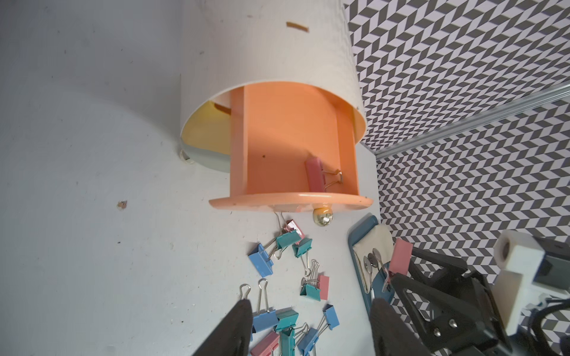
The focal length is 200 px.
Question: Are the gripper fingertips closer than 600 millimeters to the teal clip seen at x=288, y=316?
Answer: Yes.

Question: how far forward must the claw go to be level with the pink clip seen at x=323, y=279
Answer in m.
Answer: ~0.287 meters.

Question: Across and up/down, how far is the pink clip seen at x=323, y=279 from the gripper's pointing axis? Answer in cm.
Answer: 5.7 centimeters right, 32.4 centimeters down.

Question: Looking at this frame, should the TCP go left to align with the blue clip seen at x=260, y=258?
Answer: Yes.

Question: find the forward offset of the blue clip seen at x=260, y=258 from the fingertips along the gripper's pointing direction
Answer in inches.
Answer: ~8.4 inches.

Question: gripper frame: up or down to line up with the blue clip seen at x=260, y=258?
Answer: Down.

